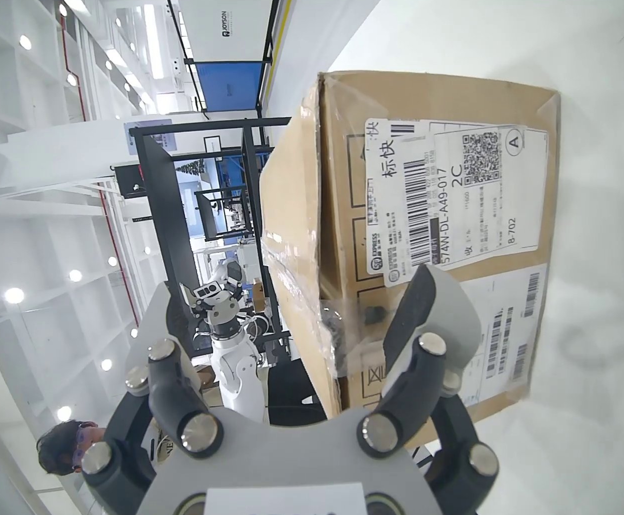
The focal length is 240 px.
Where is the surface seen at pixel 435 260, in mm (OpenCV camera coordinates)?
(69, 3, 140)

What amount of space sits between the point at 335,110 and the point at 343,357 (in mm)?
126

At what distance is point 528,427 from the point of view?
0.197 metres

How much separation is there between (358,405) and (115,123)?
4.021 meters

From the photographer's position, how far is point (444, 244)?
139 mm

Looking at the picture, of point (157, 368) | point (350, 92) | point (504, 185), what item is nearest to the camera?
point (157, 368)

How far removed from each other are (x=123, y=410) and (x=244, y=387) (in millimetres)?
522

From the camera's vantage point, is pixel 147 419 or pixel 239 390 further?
pixel 239 390

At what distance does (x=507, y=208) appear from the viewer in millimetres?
146

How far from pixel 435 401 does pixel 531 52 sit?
8.86 inches

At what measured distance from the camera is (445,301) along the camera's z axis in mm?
80

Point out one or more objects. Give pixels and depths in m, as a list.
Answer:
- smaller white barcode sticker (510, 333): 0.173 m
- white printed shipping label (455, 192): 0.133 m

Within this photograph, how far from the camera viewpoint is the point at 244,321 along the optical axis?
21.91 inches

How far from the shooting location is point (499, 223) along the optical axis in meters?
0.147

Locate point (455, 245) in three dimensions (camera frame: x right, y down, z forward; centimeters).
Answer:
(8.3, -0.6, 14.1)

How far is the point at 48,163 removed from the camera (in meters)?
2.590

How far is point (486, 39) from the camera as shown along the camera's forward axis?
0.565ft

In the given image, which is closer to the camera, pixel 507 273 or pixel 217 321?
pixel 507 273
